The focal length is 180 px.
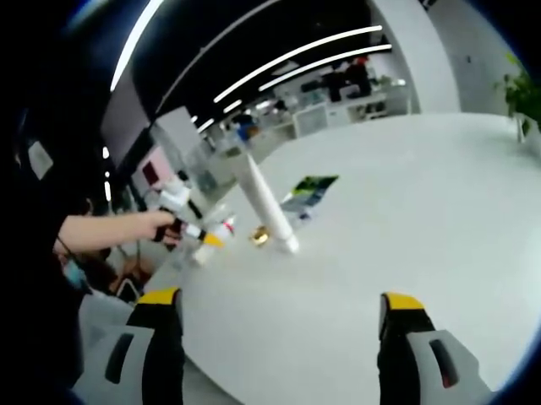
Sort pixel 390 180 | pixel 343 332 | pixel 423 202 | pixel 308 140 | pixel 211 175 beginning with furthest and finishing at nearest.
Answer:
pixel 211 175, pixel 308 140, pixel 390 180, pixel 423 202, pixel 343 332

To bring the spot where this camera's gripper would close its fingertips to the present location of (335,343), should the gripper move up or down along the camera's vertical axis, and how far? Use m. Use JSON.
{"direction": "down", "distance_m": 0.095}

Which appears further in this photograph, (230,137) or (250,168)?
(230,137)

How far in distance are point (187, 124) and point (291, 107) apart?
2795 mm

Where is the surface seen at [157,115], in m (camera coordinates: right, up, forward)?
(-3.196, 2.480, 3.317)

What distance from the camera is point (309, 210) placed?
0.392m

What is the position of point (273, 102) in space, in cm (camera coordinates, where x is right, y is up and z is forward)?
(-21.4, 291.8, 418.9)

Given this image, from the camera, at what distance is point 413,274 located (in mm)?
173

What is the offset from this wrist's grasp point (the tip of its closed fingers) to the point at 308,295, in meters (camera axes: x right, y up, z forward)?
(0.027, -0.062, 0.100)

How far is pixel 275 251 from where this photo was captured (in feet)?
1.096

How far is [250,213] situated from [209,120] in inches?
207.61

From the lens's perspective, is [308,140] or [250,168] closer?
[250,168]

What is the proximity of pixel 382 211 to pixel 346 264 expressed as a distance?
127 millimetres

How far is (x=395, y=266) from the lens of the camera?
0.198m

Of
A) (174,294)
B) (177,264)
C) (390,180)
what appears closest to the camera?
(174,294)

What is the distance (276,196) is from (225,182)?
3643mm

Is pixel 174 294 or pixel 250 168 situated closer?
pixel 174 294

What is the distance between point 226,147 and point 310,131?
2000mm

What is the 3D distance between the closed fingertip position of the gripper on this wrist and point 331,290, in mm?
119

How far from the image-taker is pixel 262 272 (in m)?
0.302

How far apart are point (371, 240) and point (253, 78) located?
5158mm

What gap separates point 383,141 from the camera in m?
0.533

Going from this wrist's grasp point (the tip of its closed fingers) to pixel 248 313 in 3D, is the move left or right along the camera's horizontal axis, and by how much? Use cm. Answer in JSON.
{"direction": "left", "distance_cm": 6.1}

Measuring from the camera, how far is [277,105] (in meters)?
4.217

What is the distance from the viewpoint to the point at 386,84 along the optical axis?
260.9 centimetres

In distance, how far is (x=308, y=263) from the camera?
27.6 cm

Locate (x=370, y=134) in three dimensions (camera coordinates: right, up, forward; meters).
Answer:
(0.378, 0.325, 0.645)
